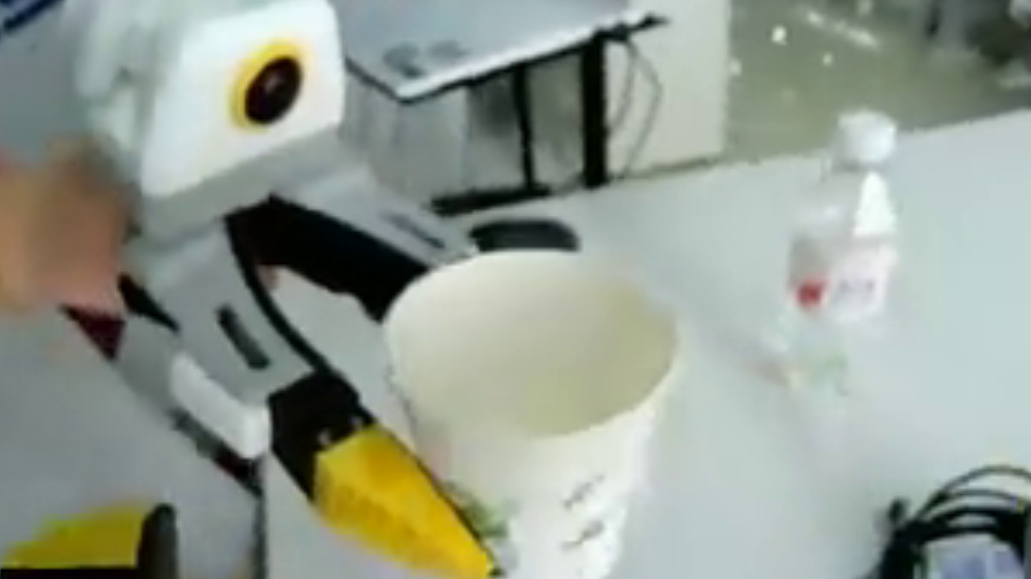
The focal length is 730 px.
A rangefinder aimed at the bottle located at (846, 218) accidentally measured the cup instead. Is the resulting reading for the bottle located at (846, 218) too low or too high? too low
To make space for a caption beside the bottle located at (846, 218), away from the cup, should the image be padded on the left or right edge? right
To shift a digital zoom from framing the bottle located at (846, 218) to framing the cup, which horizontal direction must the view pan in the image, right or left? left
